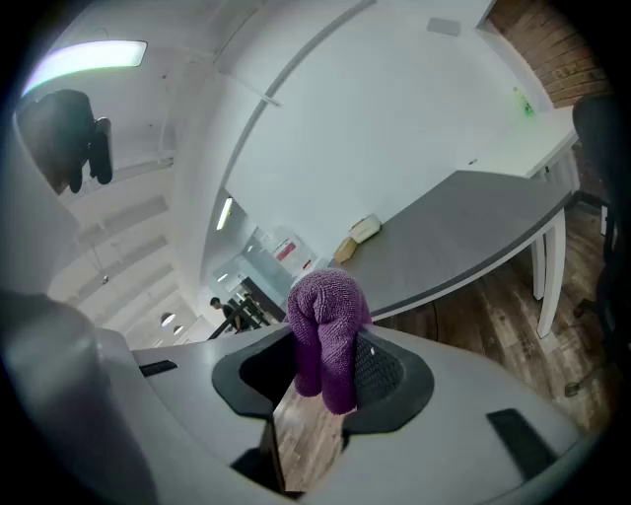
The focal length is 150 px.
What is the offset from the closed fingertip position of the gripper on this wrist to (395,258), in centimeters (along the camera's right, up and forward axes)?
(29.9, 1.6, 44.5)

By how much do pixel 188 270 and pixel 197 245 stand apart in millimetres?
1647

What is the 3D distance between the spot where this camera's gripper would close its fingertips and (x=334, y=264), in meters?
1.051

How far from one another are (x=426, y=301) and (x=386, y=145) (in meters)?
0.916

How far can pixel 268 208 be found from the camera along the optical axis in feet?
4.324

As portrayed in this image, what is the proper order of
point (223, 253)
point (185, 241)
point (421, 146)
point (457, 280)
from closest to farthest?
point (457, 280) < point (421, 146) < point (185, 241) < point (223, 253)

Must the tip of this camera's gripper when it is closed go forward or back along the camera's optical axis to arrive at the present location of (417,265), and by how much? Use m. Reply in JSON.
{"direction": "forward", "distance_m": 0.310}

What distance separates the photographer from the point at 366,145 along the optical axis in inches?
32.21

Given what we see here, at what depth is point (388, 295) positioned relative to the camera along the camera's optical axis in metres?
0.418

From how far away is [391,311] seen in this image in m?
0.368

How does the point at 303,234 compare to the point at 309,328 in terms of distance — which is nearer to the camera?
the point at 309,328

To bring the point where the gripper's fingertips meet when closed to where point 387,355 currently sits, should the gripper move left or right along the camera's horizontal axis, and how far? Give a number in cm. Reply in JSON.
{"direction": "right", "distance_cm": 3.8}

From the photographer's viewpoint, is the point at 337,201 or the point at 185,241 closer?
the point at 337,201

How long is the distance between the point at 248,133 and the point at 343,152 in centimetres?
86.8

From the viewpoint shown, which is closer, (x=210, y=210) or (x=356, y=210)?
(x=356, y=210)

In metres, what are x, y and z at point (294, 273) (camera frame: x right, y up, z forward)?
(-0.232, -0.204, 1.229)

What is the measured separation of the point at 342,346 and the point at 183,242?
3.623m

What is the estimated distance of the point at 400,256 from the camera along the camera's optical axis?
534 mm

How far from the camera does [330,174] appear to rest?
3.238 ft

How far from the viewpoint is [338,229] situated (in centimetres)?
117.0

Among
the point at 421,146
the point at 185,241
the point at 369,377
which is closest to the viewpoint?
the point at 369,377

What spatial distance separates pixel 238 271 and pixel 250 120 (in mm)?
4379

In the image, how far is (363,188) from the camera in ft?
3.151

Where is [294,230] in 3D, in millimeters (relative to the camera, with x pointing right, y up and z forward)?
(-251, 175, 1330)

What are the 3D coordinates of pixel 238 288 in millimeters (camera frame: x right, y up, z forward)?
(-2542, -1186, 4086)

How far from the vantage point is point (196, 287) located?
11.249 ft

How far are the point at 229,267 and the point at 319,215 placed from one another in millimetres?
4303
